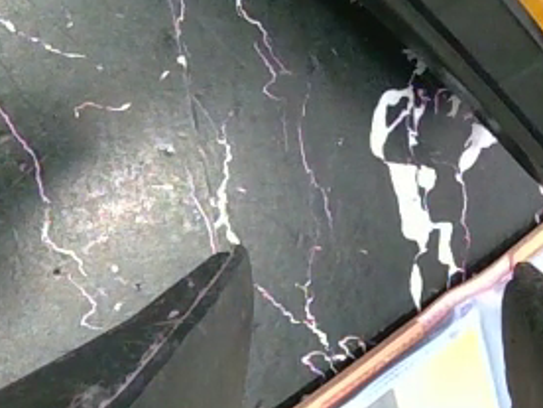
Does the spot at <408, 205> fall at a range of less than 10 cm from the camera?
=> No.
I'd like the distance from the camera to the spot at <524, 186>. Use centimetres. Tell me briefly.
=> 28.2 cm from the camera.
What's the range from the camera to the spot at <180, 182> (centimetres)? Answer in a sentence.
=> That's 21.0 cm.
